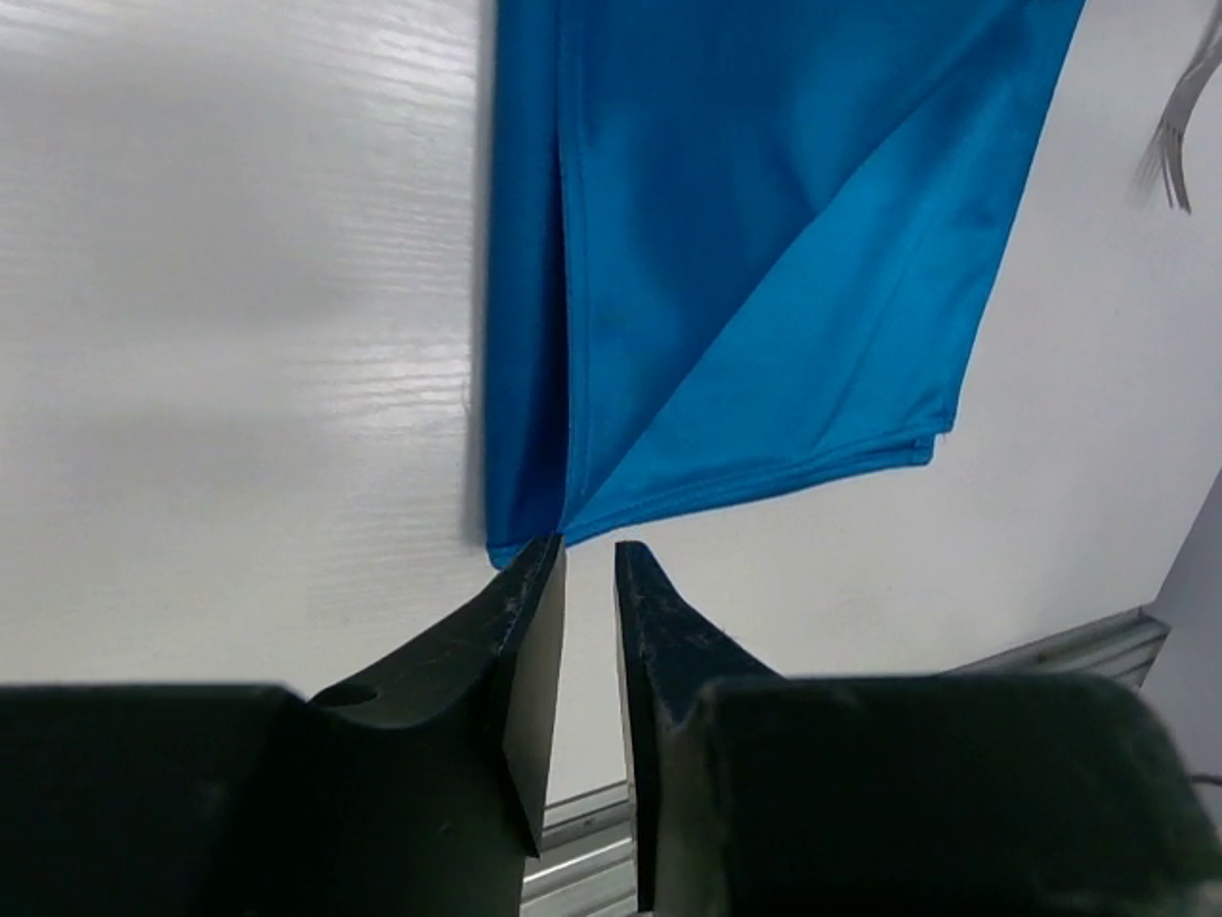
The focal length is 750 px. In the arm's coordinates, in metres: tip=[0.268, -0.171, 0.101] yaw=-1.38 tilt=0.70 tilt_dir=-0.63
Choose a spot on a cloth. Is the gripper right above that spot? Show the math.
Cloth: pixel (757, 199)
Spot straight below the gripper: (432, 411)
Offset right in the image ≈ 0.116 m
Offset up in the image ≈ 0.054 m
Image right, in the arm's axes = (cos(yaw), sin(yaw)) = (cos(-1.38), sin(-1.38)) = (0.190, -0.982)
Image up, in the arm's axes = (-sin(yaw), cos(yaw)) = (0.982, 0.190)
Move = offset right × image right + offset up × image up = 0.116 × (0.190, -0.982) + 0.054 × (0.982, 0.190) = (0.075, -0.104) m
Goal = tip + move = (0.268, -0.171) + (0.075, -0.104) = (0.343, -0.275) m
Length of the move = √(0.075² + (-0.104)²) = 0.128 m
Lined up (within 0.02 m)? 0.128 ≥ 0.02, so no
